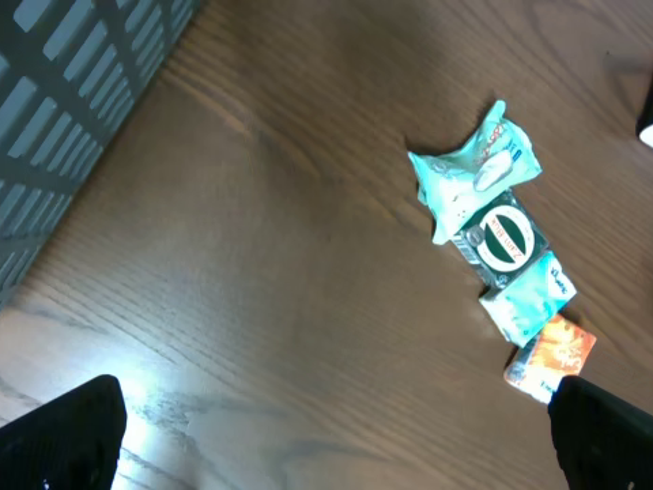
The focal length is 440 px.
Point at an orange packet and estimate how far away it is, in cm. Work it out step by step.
Pixel: (553, 355)
Edge pixels: (528, 393), (572, 324)
Size in the image = sqrt((572 - 528)^2 + (393 - 324)^2) = 82 px
Physical size ≈ 7.2 cm
Depth = focal length * physical size / size in the image = 440 * 7.2 / 82 = 38.6 cm
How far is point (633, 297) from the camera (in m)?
0.437
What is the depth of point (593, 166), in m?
0.426
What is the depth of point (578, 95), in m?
0.422
